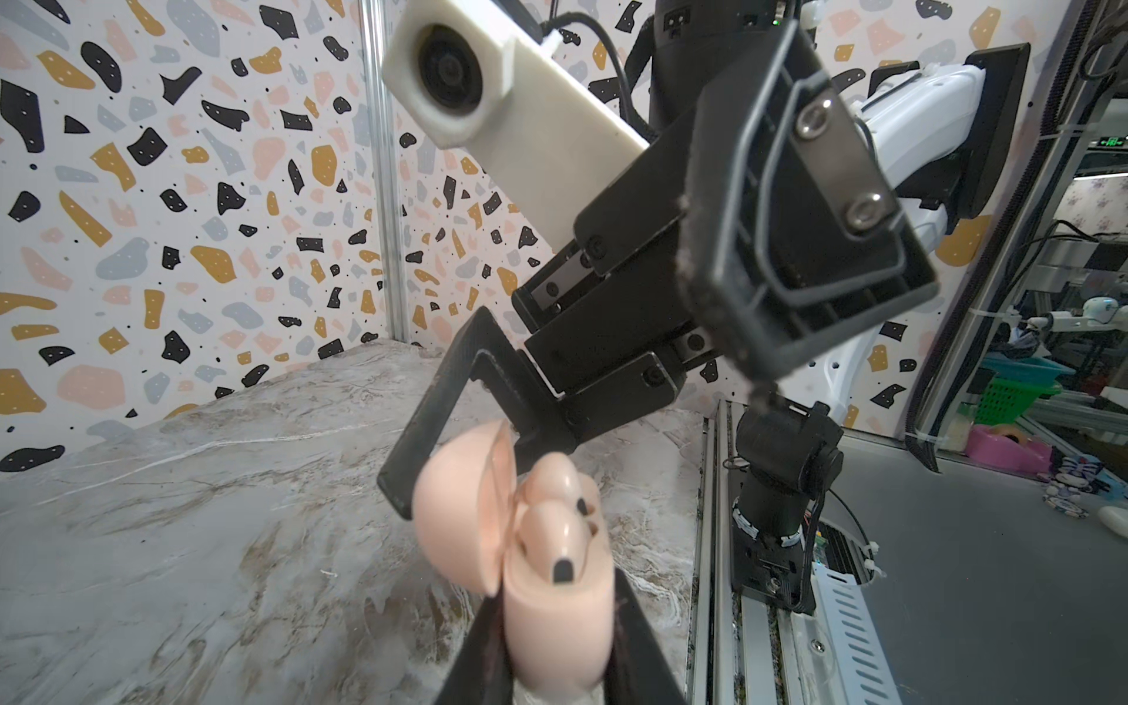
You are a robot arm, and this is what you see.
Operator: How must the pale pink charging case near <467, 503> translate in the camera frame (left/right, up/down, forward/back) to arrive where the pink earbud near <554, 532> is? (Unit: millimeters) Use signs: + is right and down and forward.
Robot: (+16, +4, -3)
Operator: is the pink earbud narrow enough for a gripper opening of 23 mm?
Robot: Yes
